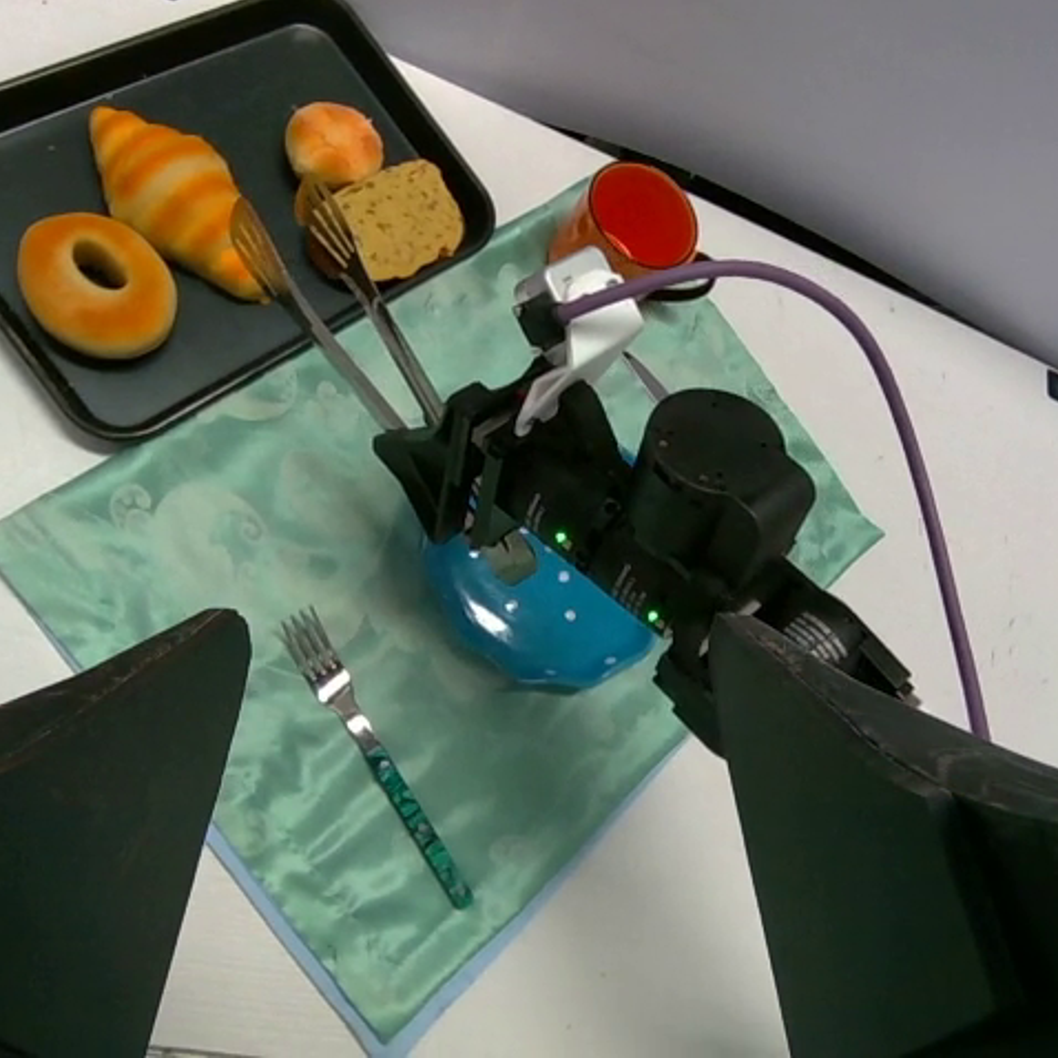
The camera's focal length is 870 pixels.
Query: If the camera image were flipped horizontally, on which side of the orange mug would the croissant appear, right or left?
Result: right
Query: Of the two sideways gaps around the donut, is the gap to the left border the larger one?
Result: no
Query: Which way would a fan aimed from the donut at the orange mug push the air, left or right as seen by the camera?
Result: right
Query: Is it false that the green cloth at [149, 527] sits right of the photo's centre?
Result: yes
Query: If this photo were mirrored by mistake, on which side of the croissant would the round bun appear, left or right?
Result: left
